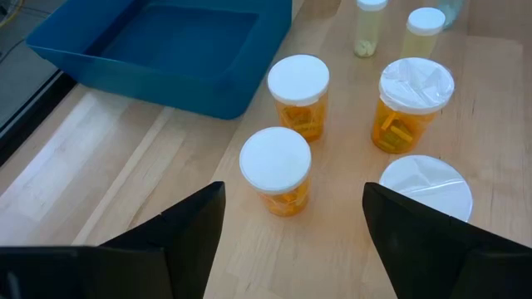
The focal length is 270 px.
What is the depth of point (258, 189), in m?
0.16
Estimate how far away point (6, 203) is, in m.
0.27
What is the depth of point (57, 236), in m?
0.24
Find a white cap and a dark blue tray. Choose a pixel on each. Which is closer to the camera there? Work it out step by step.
White cap: pixel (420, 177), depth ≈ 14.5 cm
Dark blue tray: pixel (176, 53), depth ≈ 34.3 cm
Depths: 14.5 < 34.3
Answer: white cap
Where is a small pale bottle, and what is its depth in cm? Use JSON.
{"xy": [426, 22], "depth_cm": 21.5}
